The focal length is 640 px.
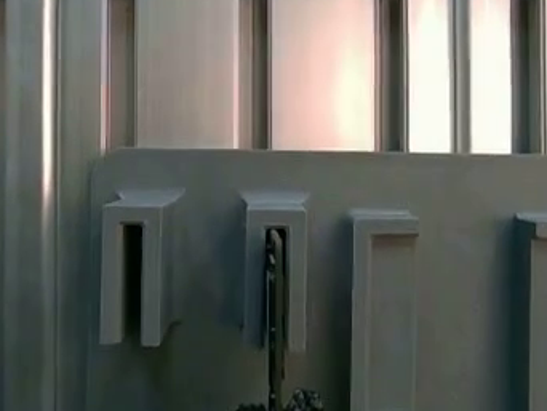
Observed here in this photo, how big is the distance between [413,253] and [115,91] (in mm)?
96

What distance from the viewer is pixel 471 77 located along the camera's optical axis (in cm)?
18.7

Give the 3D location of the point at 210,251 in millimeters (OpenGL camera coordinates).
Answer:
(-18, -13, -181)

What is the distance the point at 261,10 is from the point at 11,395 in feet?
0.449

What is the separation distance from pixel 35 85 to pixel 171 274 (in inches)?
2.70

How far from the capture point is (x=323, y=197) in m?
0.181

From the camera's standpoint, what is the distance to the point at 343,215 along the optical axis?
0.595 feet

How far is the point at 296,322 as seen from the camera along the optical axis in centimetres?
16.6

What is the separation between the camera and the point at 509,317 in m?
0.188

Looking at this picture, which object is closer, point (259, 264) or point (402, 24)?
point (259, 264)

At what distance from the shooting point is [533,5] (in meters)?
0.189

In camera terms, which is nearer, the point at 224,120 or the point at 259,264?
the point at 259,264

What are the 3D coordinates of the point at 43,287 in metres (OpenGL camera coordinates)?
(-0.068, -0.024, -0.185)

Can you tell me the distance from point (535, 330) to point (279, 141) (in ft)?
0.280

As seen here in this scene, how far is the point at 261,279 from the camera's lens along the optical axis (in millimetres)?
162

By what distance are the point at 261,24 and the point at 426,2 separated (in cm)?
4.8

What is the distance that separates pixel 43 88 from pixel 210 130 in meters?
0.051

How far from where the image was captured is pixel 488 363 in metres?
0.189

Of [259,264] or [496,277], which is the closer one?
[259,264]

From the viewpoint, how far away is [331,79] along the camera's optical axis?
7.25 inches

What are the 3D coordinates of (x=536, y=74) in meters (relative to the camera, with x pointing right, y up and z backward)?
(0.077, 0.039, -0.190)
